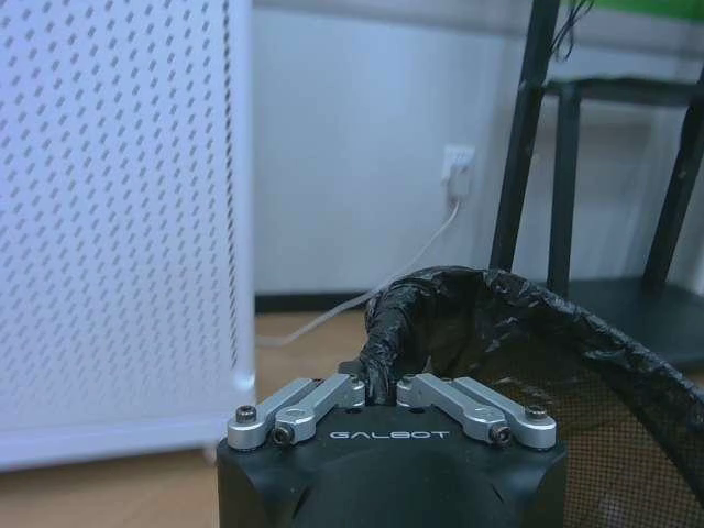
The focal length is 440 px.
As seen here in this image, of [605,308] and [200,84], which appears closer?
[200,84]

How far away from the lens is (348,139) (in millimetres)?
1003

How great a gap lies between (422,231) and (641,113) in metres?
0.686

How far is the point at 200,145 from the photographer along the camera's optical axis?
1.493ft

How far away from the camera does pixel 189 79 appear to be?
0.434m

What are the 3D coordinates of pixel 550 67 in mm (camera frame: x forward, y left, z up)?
(1058, -486, 499)

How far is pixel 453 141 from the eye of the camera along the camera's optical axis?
1.063 metres

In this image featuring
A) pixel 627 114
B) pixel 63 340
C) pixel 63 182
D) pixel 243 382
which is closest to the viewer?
pixel 63 182

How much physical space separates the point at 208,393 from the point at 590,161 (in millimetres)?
1133

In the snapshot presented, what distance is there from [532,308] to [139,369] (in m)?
0.449

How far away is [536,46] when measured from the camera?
89.6 cm

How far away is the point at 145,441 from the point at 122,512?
87 millimetres

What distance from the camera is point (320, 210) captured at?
104.3 cm

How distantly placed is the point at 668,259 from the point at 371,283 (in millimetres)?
833

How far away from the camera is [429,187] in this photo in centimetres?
108.8

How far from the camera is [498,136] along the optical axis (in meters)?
1.087

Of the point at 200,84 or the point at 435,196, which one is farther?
the point at 435,196

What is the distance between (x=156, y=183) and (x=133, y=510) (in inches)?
15.91

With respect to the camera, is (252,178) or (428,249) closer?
(252,178)

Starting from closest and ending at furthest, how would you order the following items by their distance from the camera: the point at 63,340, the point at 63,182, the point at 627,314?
the point at 63,182
the point at 63,340
the point at 627,314

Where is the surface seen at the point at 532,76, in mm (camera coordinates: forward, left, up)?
(908, -379, 409)

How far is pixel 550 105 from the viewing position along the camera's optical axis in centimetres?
108.6

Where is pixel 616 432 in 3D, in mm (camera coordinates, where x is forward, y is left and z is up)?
(269, -165, -102)
